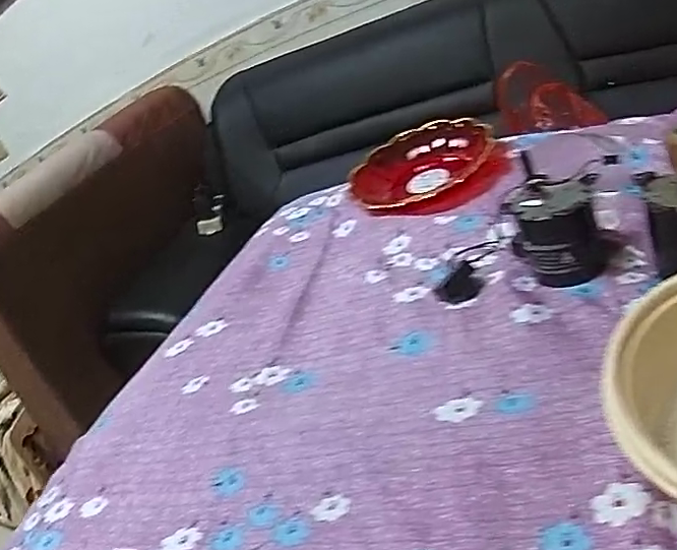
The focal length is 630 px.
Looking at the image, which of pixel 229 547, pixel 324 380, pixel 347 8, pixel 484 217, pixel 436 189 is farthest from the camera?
pixel 347 8

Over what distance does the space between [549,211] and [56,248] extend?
1280 mm

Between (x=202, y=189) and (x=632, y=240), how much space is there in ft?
4.753

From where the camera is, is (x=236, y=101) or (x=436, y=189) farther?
(x=236, y=101)

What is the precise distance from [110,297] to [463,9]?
1.130 m

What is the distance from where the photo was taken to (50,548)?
0.368 metres

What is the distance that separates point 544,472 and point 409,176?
454 millimetres

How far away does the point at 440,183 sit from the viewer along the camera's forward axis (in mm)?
639

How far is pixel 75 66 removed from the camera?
6.681 ft

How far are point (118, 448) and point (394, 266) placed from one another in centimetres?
27.1

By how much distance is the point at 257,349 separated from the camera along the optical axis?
0.505 meters

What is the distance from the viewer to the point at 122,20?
1888 millimetres

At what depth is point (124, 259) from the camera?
156.7 cm

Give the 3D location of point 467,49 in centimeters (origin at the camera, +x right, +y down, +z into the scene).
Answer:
(30.6, -54.0, 139.0)

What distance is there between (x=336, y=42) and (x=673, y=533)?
5.110 ft

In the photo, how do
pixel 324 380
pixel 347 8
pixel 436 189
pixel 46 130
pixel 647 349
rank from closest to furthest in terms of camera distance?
pixel 647 349 → pixel 324 380 → pixel 436 189 → pixel 347 8 → pixel 46 130

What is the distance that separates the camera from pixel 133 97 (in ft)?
6.726

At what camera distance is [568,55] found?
1.289 meters

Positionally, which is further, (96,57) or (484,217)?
(96,57)

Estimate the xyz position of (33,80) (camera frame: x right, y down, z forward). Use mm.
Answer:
(-1129, -798, 2121)

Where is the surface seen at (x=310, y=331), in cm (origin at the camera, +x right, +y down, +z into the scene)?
(-2.2, 4.5, 49.7)

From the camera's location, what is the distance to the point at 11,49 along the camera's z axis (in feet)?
6.737

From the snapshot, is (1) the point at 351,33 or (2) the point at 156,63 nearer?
(1) the point at 351,33
